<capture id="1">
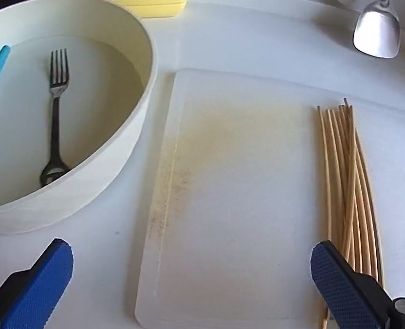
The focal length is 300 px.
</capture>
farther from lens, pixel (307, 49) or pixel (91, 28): pixel (307, 49)
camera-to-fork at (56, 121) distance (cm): 25.7
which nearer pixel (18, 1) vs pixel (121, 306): pixel (121, 306)
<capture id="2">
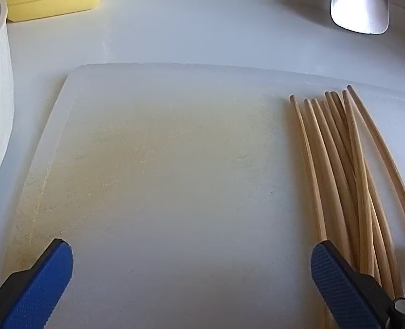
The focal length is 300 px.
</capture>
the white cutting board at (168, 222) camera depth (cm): 14.0
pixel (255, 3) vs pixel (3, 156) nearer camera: pixel (3, 156)
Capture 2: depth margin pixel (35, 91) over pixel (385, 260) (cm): 7.6
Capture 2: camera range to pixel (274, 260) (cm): 13.3
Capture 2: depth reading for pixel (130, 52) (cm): 24.3
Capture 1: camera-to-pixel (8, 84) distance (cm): 27.7
